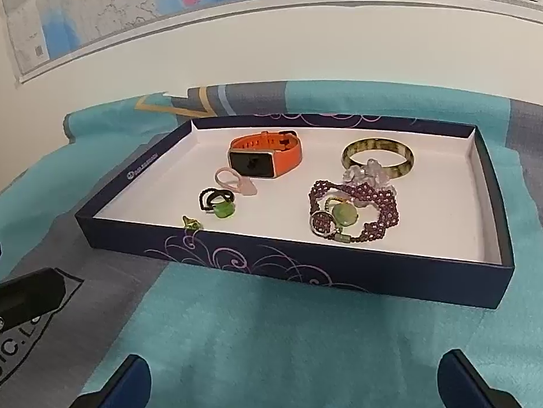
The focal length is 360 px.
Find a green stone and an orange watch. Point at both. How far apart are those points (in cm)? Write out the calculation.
Green stone: pixel (346, 214), depth: about 22.9 cm
Orange watch: pixel (266, 154), depth: about 27.7 cm
Gap in the image plane: about 7.9 cm
Depth gap = 27.7 - 22.9 = 4.8 cm
Distance = sqrt(gap in the image plane^2 + depth gap^2) = sqrt(7.9^2 + 4.8^2) = 9.2 cm
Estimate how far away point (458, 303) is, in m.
0.17
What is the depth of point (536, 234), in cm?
20.6
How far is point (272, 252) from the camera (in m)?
0.19
